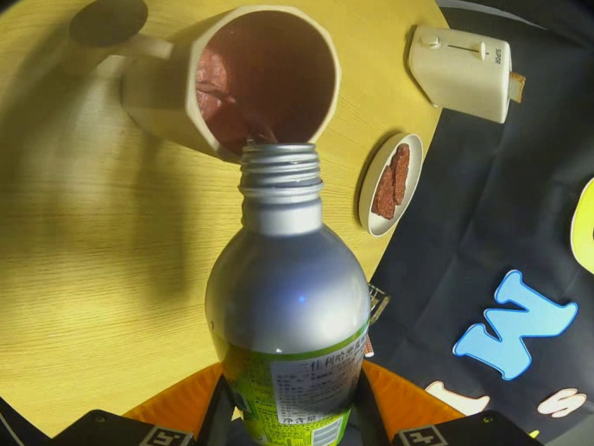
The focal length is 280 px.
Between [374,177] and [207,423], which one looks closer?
[207,423]

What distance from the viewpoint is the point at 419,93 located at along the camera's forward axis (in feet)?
1.468

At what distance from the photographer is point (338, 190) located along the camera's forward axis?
1.242 feet

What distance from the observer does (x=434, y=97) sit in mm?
449

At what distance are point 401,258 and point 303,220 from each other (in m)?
0.750

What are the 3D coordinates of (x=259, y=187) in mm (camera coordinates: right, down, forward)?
(-11, -12, 85)

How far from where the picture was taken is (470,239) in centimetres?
65.8

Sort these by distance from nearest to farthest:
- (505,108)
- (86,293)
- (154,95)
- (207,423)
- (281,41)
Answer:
(207,423) < (154,95) < (281,41) < (86,293) < (505,108)

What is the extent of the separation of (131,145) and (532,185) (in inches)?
32.81

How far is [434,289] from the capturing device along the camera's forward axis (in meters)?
0.708

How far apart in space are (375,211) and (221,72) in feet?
1.154

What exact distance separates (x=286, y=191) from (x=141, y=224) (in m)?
0.166

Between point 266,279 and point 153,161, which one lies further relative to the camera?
point 153,161

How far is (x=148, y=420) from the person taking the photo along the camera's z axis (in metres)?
0.067

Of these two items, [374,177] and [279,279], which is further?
[374,177]

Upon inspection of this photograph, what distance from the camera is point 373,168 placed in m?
0.391

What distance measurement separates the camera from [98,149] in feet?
0.504

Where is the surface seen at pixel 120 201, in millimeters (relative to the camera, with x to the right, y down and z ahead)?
(-130, -22, 180)

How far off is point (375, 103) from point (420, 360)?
31.63 inches

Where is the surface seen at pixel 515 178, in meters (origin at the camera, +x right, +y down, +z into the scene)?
(0.577, -0.157, 0.582)

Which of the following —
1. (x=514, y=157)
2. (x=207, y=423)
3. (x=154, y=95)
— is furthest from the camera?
(x=514, y=157)

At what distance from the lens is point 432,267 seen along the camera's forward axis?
2.346 feet

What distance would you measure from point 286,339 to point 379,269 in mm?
775
